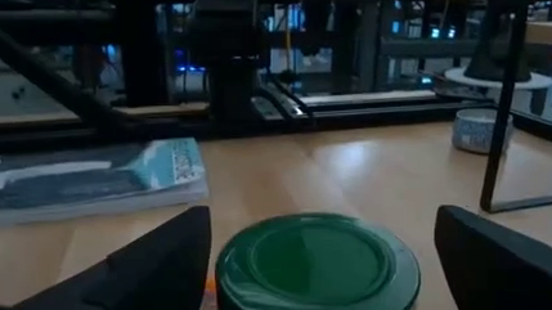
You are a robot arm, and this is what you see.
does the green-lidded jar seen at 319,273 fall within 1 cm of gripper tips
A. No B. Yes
A.
